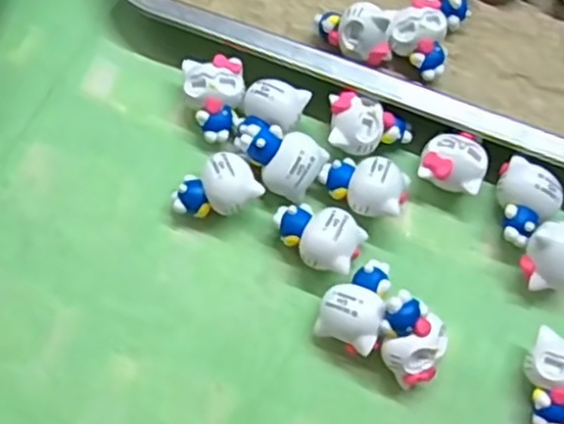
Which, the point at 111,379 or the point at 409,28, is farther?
the point at 409,28

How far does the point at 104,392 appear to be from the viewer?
26.1 cm

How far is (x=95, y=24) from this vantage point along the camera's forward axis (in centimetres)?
31.9

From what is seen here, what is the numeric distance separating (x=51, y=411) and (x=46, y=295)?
4.4 centimetres

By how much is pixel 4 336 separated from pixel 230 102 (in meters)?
0.127

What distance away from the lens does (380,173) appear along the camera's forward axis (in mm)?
274

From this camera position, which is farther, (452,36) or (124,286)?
(452,36)

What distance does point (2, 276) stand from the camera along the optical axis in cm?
27.3

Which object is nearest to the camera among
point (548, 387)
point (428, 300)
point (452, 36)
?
point (548, 387)

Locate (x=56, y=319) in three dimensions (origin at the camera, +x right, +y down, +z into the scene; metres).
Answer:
(-0.087, 0.041, 0.270)

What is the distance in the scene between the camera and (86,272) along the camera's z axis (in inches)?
10.91

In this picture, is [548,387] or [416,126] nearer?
[548,387]

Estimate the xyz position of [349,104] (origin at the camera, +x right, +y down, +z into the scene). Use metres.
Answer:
(0.027, -0.044, 0.289)

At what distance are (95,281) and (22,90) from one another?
9.3cm

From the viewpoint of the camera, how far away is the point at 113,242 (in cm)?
28.2

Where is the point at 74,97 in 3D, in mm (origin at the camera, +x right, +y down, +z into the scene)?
(-89, -49, 304)

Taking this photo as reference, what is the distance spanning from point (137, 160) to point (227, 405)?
107 mm

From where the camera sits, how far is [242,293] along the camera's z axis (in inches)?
10.88

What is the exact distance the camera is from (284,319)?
0.894ft

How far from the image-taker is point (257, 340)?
10.61 inches

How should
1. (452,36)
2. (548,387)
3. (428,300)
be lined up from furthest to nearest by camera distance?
(452,36), (428,300), (548,387)

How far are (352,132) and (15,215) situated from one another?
5.48 inches

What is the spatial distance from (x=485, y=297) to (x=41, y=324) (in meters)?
0.173
